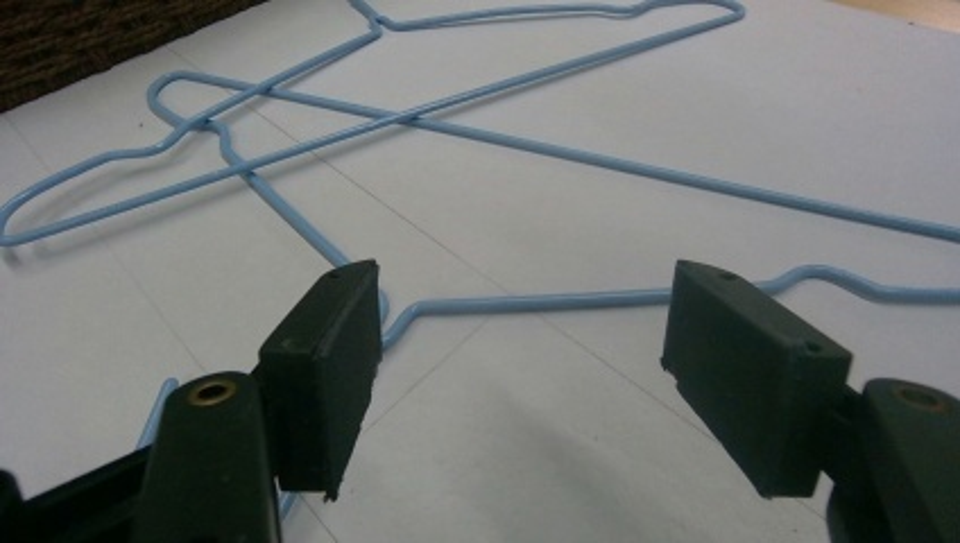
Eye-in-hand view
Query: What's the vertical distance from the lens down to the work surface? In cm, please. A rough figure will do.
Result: Approximately 15 centimeters.
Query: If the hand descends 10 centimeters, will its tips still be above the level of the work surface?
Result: No.
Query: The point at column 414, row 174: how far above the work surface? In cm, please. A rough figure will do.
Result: Approximately 0 centimeters.
